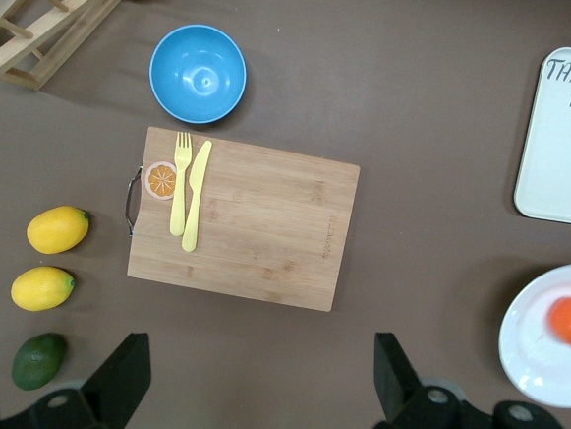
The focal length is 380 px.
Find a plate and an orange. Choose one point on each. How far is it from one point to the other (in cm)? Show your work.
Plate: at (553, 372), depth ≈ 63.6 cm
Orange: at (160, 177), depth ≈ 58.1 cm
Gap in the image plane ≈ 72.0 cm
Depth gap = 63.6 - 58.1 = 5.5 cm
Total distance = √(gap in the image plane² + depth gap²) = √(72.0² + 5.5²) = 72.2 cm
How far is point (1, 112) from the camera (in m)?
0.582
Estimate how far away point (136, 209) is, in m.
0.600
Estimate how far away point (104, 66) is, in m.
0.578
